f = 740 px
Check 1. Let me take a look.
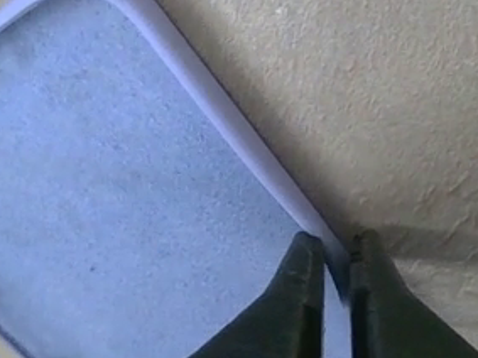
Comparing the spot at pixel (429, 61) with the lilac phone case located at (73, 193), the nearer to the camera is the spot at pixel (429, 61).
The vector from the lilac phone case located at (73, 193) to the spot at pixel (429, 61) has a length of 0.086 m.
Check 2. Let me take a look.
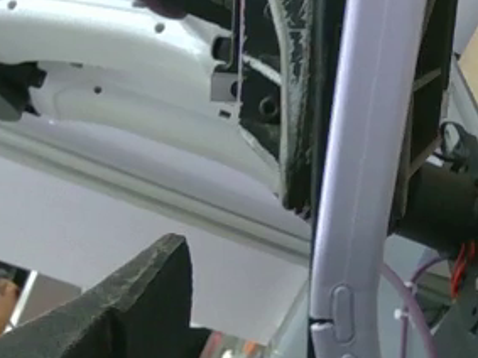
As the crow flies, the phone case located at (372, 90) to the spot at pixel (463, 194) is 0.444 m.
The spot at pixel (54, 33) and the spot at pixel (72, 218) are 0.711 m apart.
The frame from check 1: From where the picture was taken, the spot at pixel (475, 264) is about 0.143 m away.
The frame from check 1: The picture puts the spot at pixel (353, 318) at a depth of 0.097 m.
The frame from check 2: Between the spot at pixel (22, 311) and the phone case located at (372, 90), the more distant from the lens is the spot at pixel (22, 311).
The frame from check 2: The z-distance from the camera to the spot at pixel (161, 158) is 0.879 m.
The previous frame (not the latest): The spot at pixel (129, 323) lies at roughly 0.188 m from the camera.
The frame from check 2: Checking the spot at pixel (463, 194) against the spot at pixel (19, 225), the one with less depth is the spot at pixel (463, 194).
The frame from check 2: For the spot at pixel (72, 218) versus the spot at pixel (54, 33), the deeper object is the spot at pixel (72, 218).
